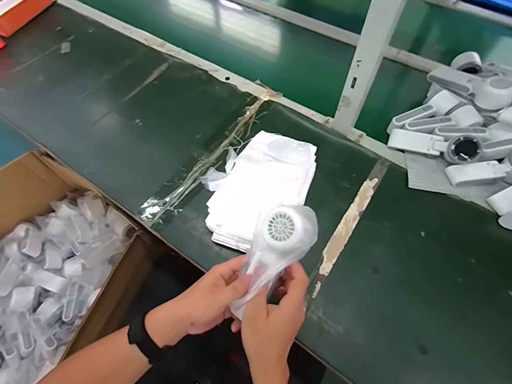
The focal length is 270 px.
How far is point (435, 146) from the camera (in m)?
0.539
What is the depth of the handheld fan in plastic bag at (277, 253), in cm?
35.3
